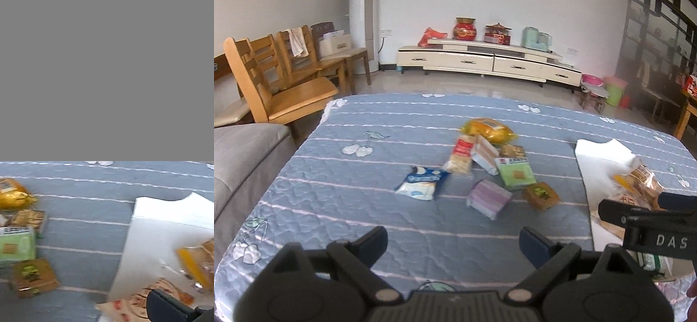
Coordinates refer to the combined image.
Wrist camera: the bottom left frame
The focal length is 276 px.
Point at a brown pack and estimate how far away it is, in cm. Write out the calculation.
Location: (35, 278)
Edges: (10, 283), (54, 271)
Apparent size = √((54 - 10)² + (283 - 271)²) = 46 px
Actual size ≈ 4.7 cm
Depth = focal length · actual size / apparent size = 276 · 4.7 / 46 = 28.2 cm
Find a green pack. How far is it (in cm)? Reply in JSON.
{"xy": [11, 247], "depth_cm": 31.1}
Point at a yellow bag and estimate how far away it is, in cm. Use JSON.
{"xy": [6, 193], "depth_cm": 38.7}
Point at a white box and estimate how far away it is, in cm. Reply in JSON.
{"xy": [167, 231], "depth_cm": 35.1}
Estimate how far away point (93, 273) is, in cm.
29.5
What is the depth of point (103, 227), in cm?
36.1
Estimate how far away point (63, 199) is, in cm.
42.2
